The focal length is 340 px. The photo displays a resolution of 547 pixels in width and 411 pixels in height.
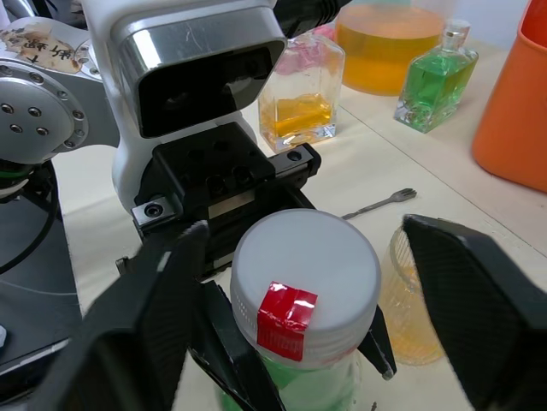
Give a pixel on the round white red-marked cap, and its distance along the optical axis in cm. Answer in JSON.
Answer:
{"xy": [305, 282], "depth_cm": 8.9}

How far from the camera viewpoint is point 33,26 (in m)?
0.171

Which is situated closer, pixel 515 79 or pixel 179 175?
pixel 179 175

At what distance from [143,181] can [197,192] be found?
0.035m

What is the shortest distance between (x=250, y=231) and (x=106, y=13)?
0.067 meters

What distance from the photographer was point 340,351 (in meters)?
0.088

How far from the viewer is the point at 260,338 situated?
0.288ft

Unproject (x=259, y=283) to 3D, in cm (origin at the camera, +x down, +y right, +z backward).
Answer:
(2.2, -0.4, -8.8)

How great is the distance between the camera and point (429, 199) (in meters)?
0.374

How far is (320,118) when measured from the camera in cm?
42.4

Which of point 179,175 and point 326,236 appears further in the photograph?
point 179,175

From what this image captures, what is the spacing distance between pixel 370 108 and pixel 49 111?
0.432 meters

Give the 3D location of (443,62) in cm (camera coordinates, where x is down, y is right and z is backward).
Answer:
(-17.3, 21.2, -41.7)

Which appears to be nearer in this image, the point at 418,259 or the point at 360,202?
the point at 418,259

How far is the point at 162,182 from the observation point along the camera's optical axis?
0.128 meters

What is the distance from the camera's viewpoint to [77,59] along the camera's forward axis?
169 millimetres

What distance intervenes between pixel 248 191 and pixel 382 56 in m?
0.445

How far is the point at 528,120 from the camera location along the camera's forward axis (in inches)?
13.04
